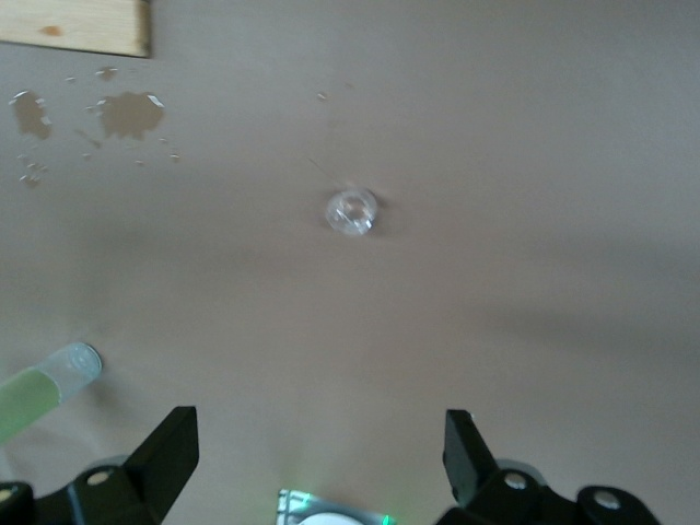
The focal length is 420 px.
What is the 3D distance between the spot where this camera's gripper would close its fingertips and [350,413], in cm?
48.8

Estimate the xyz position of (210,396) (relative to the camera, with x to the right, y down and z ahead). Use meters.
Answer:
(-0.226, 0.210, 0.671)

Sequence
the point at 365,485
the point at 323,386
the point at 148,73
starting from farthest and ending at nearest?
the point at 365,485, the point at 323,386, the point at 148,73

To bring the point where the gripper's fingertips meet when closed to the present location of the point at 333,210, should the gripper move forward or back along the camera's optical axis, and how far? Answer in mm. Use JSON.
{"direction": "forward", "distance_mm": 368}

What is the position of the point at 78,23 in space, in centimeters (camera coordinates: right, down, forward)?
(-33.2, -29.2, 50.8)

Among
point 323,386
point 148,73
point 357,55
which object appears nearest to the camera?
point 357,55

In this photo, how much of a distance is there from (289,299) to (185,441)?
1.464 feet

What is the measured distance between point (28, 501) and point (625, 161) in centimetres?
53.3

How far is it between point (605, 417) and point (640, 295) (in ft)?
0.56

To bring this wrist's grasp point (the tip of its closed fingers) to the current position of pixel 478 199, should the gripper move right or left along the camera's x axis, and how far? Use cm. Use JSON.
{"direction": "right", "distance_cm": 15.7}

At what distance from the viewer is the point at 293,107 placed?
0.50 meters

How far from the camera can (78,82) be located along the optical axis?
0.55 metres

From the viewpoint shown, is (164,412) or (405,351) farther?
(164,412)

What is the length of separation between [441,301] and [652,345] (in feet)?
0.83

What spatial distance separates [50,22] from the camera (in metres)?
0.52

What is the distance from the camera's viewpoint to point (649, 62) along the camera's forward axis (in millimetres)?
417

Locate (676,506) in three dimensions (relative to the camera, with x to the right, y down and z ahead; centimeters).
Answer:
(43.1, 32.3, 56.2)

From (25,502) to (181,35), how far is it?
539 mm

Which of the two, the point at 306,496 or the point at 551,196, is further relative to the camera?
the point at 306,496

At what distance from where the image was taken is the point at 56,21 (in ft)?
1.68

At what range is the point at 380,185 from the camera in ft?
1.67

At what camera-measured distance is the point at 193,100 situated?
1.726ft

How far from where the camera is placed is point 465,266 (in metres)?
0.52

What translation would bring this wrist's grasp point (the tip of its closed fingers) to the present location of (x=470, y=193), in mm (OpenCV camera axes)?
(148, -143, 328)

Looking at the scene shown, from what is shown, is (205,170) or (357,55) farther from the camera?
(205,170)

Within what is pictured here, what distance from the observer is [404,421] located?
0.61 meters

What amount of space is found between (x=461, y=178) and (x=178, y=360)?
1.641 ft
